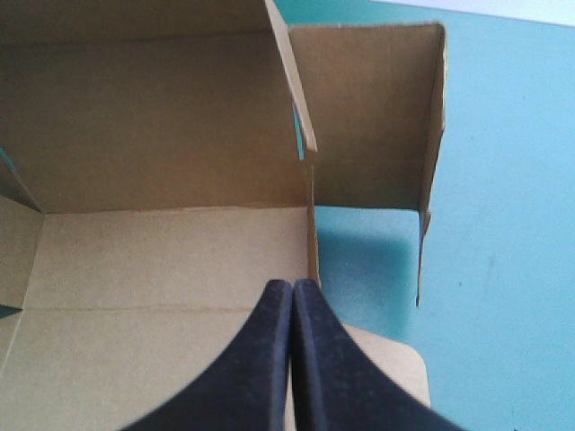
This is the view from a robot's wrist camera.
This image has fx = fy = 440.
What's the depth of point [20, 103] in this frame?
Approx. 13.2 inches.
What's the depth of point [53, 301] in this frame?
Approx. 16.3 inches.
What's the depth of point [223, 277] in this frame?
Approx. 16.0 inches.
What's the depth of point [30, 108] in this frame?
Approx. 13.3 inches.
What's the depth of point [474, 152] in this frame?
Approx. 18.8 inches.
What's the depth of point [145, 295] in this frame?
Approx. 16.0 inches.
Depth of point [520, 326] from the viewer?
Approx. 15.0 inches.
